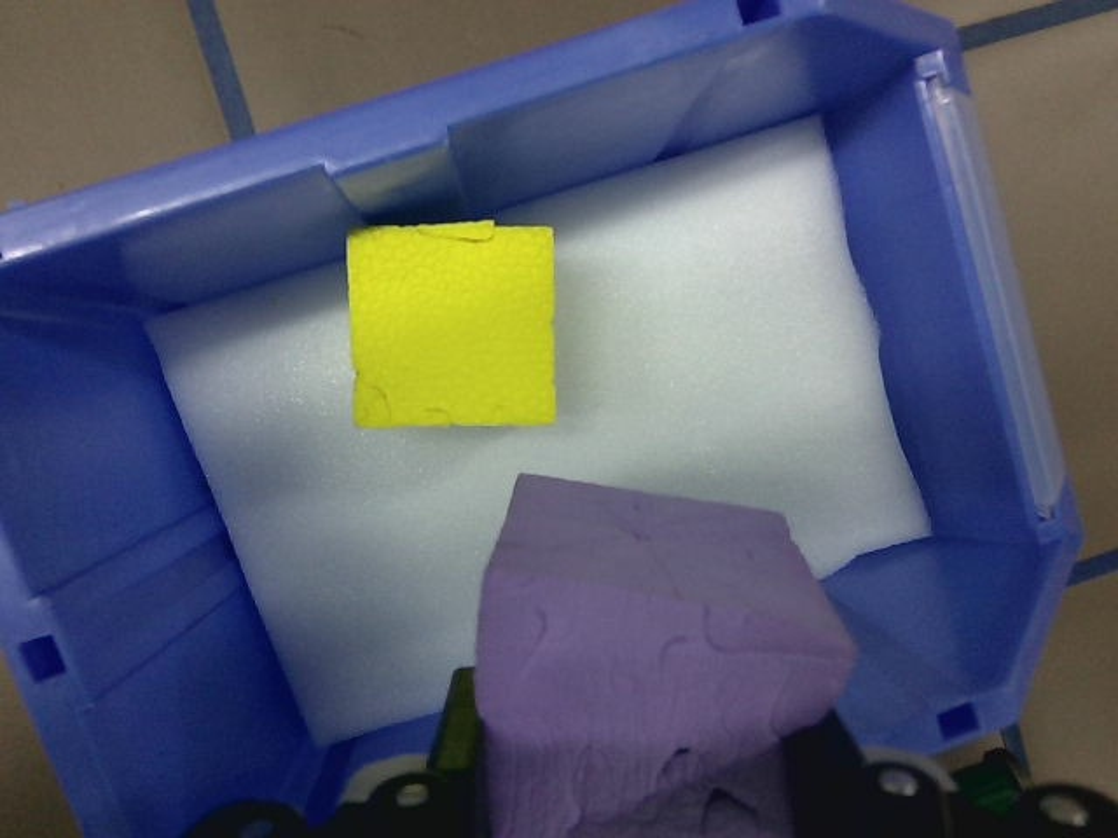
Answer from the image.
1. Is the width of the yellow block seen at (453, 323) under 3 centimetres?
no
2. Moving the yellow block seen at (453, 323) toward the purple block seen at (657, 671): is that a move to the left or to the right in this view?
right
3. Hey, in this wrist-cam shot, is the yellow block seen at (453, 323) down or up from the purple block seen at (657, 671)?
up
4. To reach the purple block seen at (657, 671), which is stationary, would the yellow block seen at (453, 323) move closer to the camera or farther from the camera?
closer
